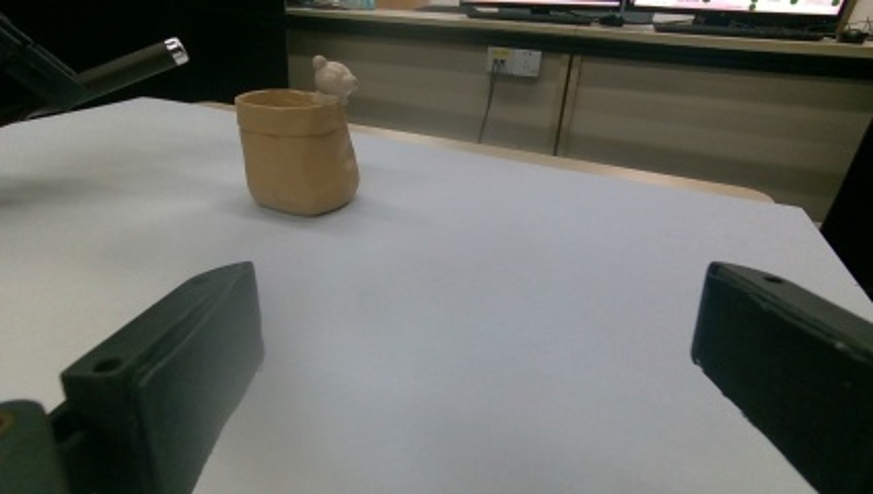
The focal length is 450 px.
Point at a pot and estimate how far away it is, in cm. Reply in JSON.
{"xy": [297, 149], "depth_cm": 30.2}
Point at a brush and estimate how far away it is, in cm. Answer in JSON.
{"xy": [132, 64], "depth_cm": 33.6}
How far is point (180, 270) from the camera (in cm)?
26.2
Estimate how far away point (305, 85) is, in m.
1.728
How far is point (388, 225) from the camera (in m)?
0.320
